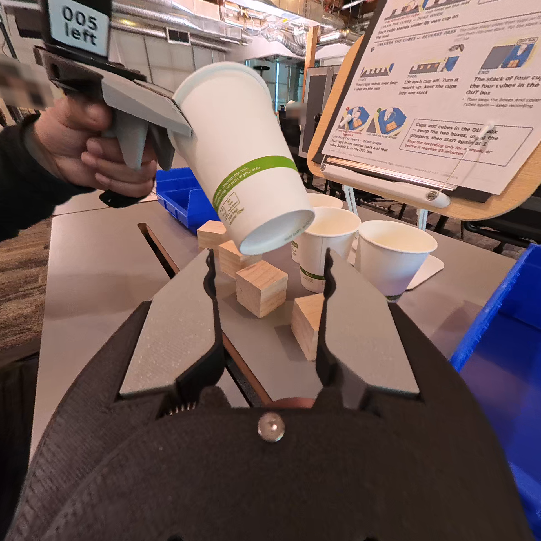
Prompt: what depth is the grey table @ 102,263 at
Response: approximately 40.1 cm

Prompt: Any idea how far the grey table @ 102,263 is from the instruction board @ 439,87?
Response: approximately 57.5 cm

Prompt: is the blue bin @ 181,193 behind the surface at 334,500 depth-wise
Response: yes

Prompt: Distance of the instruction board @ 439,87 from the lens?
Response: approximately 29.8 cm

